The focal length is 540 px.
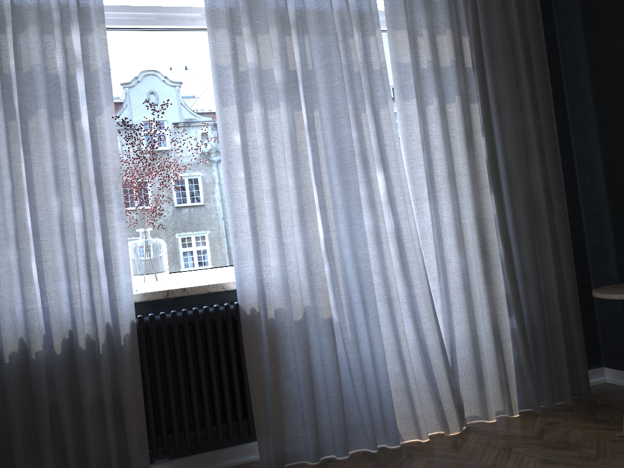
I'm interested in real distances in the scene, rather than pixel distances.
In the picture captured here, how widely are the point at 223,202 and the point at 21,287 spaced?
1.02m

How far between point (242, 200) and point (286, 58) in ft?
2.25

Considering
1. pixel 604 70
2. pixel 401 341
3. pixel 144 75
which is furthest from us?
pixel 604 70

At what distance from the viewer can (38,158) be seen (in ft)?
7.10

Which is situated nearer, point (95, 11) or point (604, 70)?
point (95, 11)

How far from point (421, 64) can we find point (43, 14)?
1.70 meters

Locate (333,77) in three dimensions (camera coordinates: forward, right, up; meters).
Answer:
(2.53, 0.10, 0.78)

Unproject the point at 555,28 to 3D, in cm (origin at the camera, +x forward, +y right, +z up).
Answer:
(318, 143, 126)

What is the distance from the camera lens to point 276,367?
2.36 metres

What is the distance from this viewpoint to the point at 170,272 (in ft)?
8.80

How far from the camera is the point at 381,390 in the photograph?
8.09 feet

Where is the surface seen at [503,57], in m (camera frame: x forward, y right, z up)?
(2.81, 1.00, 0.96)

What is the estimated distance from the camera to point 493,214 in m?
2.73

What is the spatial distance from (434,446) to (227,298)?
115 cm

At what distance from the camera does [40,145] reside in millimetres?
2188

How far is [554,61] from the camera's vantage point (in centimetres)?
317

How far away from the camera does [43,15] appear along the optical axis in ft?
7.20

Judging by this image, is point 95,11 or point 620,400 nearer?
point 95,11

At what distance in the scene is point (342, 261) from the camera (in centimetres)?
248

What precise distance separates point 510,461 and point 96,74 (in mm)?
2304

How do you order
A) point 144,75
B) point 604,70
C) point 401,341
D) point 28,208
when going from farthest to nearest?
point 604,70 → point 144,75 → point 401,341 → point 28,208

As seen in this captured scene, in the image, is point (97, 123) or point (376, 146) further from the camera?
point (376, 146)

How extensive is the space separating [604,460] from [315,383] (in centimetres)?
118
